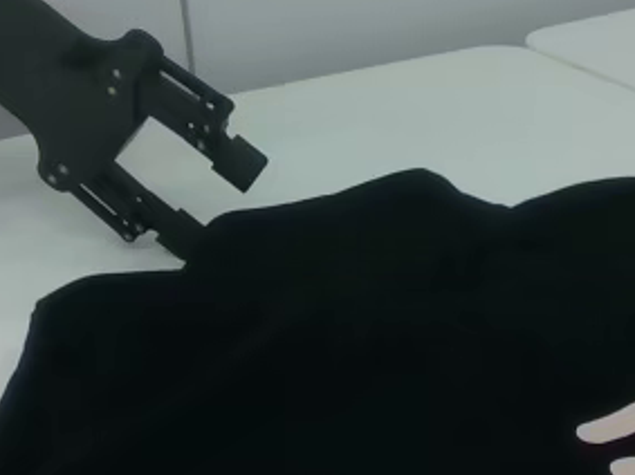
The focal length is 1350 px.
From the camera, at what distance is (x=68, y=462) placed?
450 mm

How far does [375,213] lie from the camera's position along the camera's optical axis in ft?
2.00

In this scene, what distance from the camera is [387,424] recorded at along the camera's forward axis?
0.45 meters

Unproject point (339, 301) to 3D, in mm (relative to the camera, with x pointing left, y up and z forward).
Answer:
(-9, -25, 535)

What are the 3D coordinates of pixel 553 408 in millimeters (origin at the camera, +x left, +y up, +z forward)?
(-78, -57, 455)

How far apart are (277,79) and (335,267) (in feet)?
1.10

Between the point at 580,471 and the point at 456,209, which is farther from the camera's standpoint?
the point at 456,209

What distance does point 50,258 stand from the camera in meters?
0.61

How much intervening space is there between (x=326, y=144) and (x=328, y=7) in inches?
6.80

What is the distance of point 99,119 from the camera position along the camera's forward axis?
565mm

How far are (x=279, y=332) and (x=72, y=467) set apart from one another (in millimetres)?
102

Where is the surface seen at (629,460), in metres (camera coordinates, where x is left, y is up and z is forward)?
(-0.096, -0.069, 0.425)

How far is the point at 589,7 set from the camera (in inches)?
37.38

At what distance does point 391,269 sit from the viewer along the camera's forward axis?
1.836ft

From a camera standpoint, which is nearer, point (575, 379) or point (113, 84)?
point (575, 379)

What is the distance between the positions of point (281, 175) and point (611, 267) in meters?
0.20

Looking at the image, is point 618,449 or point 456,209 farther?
point 456,209

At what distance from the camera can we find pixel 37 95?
0.57m

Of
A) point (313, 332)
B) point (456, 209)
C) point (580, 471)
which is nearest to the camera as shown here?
point (580, 471)

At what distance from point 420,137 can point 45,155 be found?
8.97 inches

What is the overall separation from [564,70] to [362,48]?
14.3 centimetres

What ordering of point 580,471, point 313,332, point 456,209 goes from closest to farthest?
1. point 580,471
2. point 313,332
3. point 456,209

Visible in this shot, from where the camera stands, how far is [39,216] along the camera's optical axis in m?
0.67
